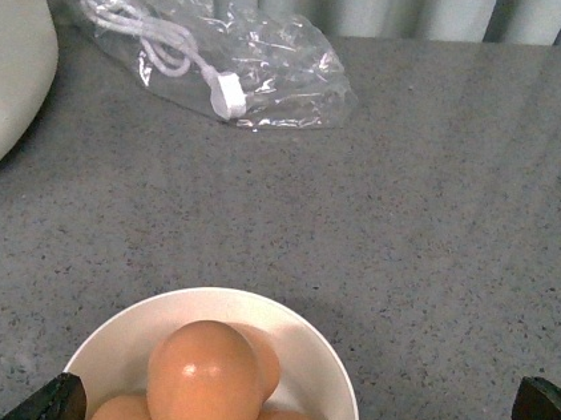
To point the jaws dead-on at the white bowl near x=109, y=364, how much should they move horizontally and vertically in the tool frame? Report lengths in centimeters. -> left: 6.7 cm, down: 7.7 cm
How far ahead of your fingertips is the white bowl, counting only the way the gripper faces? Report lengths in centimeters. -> 10.0 cm
